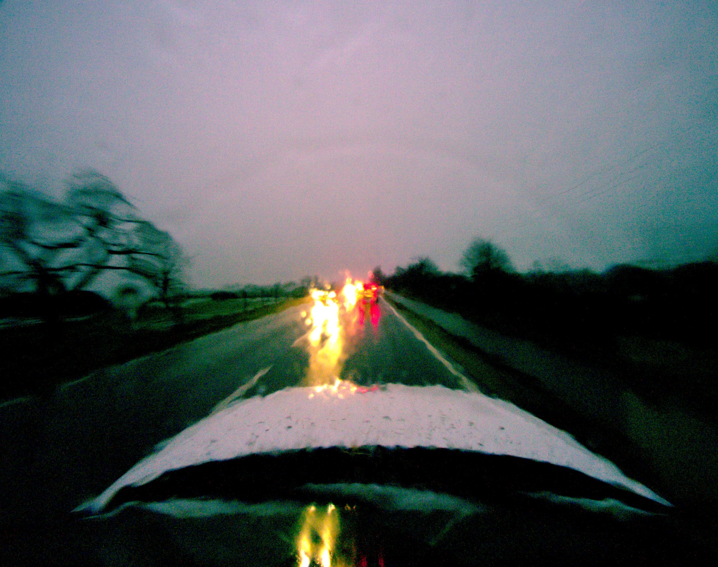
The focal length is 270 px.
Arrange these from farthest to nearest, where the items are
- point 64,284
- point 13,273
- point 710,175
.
point 64,284, point 13,273, point 710,175

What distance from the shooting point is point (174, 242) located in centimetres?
1393

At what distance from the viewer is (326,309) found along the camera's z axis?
2519 centimetres

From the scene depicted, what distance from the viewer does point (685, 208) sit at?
5.36m

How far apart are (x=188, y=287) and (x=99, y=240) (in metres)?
5.20

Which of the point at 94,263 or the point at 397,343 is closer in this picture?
the point at 397,343

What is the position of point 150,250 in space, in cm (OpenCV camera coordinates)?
(-997, -144, 1254)

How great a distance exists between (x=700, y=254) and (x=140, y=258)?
73.3 ft

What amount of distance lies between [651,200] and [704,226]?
1.14 metres

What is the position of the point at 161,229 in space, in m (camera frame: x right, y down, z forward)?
(-10.43, -2.65, 13.83)

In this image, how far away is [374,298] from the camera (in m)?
21.2

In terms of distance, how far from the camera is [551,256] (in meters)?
10.1

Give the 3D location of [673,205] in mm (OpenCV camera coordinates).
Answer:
(6522, -1602, 5665)

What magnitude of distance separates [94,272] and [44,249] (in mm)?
2666

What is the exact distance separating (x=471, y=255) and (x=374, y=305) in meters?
11.1

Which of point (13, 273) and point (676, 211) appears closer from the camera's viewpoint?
point (676, 211)

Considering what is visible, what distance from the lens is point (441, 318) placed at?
1244cm

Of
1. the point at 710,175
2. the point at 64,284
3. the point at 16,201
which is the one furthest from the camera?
the point at 16,201

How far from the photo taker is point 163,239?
1378 centimetres

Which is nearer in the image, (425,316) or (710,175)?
(710,175)

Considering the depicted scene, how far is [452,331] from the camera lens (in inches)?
338

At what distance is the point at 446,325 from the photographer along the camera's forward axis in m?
10.4

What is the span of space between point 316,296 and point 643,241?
2202 cm
